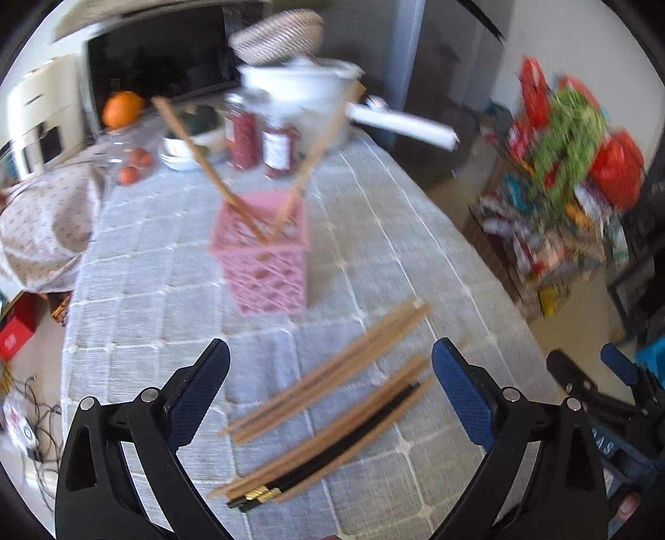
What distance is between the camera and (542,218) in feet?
1.119

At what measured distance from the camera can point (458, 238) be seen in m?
0.353

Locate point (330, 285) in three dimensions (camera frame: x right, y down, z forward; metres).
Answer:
(-0.002, 0.016, 0.283)

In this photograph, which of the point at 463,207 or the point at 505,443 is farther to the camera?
the point at 463,207

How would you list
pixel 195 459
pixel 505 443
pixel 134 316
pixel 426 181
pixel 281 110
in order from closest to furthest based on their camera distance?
1. pixel 505 443
2. pixel 195 459
3. pixel 134 316
4. pixel 281 110
5. pixel 426 181

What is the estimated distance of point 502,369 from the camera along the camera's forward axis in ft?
0.726

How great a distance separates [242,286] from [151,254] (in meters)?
0.186

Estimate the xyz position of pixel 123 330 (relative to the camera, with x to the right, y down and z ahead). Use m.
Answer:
(-0.238, 0.067, 0.214)

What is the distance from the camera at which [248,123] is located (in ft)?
1.165

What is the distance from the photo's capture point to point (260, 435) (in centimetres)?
17.7

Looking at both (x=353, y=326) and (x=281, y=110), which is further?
(x=281, y=110)

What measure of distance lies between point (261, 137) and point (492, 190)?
1.799 ft

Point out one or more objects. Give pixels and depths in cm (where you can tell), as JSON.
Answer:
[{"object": "patterned cloth", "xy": [45, 224]}, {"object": "bowl", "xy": [187, 145]}, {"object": "grey quilted tablecloth", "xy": [158, 290], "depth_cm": 25.2}, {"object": "white pot", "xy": [299, 96], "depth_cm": 34.5}, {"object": "pink lattice basket", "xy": [266, 266], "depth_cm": 19.3}, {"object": "woven basket", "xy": [278, 37]}]

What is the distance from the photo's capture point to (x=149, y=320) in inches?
9.00

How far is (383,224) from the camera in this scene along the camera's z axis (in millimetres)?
354

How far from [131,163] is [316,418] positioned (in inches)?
22.41

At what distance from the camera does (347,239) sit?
331 millimetres

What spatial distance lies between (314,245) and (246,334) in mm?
140
